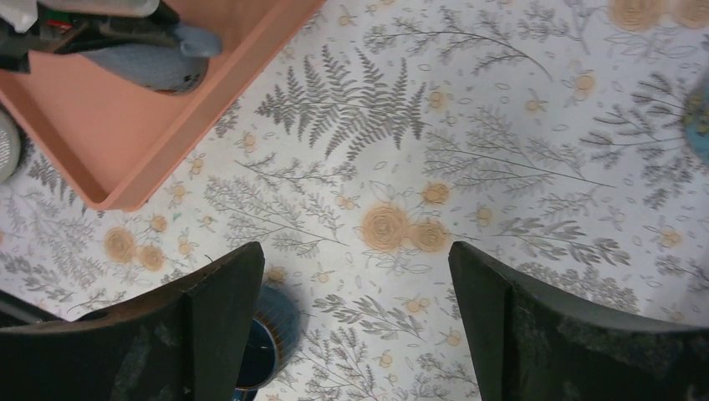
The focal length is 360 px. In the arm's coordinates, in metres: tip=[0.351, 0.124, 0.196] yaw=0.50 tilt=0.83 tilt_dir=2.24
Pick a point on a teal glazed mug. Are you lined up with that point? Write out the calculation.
Teal glazed mug: at (274, 334)
Going straight down, the gripper lands at: (396, 212)
Offset right in the picture: about -0.097 m
Offset up in the picture: about -0.099 m
Picture right, in the arm's axes = (cos(yaw), sin(yaw)) = (cos(0.50), sin(0.50)) = (0.878, 0.479)
Picture up, in the arm's axes = (-sin(yaw), cos(yaw)) = (-0.479, 0.878)
Move = offset right * picture right + offset up * picture up = -0.097 * (0.878, 0.479) + (-0.099) * (-0.479, 0.878) = (-0.038, -0.133) m
New position = tip + move = (0.351, 0.124) + (-0.038, -0.133) = (0.313, -0.009) m
Length of the move = sqrt((-0.038)^2 + (-0.133)^2) = 0.138 m
Lined up (within 0.02 m)? 0.138 >= 0.02, so no
